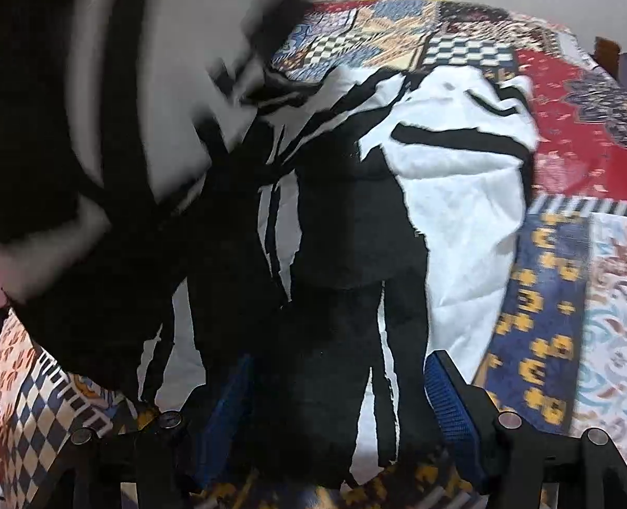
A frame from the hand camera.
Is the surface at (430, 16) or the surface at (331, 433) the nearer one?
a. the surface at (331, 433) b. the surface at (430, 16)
a
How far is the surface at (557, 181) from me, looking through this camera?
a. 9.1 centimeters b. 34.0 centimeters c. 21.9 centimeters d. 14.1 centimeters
d
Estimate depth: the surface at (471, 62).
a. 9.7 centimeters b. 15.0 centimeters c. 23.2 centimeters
c
